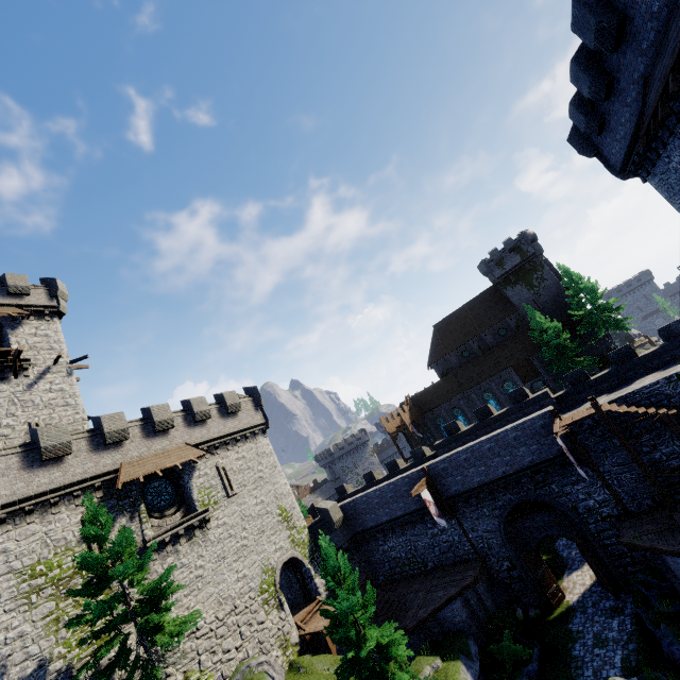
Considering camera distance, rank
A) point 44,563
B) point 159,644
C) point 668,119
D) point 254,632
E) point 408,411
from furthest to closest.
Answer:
point 408,411 > point 254,632 > point 44,563 > point 159,644 > point 668,119

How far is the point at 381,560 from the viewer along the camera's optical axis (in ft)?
94.1

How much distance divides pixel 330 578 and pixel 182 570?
9.17 meters

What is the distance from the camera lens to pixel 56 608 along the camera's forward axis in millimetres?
15891

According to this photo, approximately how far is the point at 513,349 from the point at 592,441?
26.7 metres

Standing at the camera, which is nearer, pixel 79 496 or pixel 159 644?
pixel 159 644

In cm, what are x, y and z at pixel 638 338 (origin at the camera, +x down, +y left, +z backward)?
(-36, -6821, -7781)

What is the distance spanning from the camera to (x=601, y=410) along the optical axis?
18844mm

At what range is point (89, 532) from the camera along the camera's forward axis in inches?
609

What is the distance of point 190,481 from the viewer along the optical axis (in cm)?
2323

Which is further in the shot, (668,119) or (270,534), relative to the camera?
(270,534)

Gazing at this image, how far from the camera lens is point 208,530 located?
73.8 ft

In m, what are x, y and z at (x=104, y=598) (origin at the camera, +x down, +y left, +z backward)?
(12.32, 11.20, -16.19)

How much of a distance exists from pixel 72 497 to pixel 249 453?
39.0ft

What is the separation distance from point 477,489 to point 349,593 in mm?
11489

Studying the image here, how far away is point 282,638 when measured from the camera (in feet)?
70.7

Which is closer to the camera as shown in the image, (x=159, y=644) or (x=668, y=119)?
(x=668, y=119)

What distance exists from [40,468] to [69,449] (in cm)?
139

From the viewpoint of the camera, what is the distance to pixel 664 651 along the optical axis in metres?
15.1

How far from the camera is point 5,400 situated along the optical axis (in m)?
23.1

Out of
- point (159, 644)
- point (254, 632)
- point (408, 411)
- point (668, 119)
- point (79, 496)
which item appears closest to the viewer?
point (668, 119)

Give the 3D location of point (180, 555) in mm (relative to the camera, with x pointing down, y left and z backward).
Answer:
(13022, 9678, -20578)

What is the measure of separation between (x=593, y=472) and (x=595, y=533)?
12.3ft
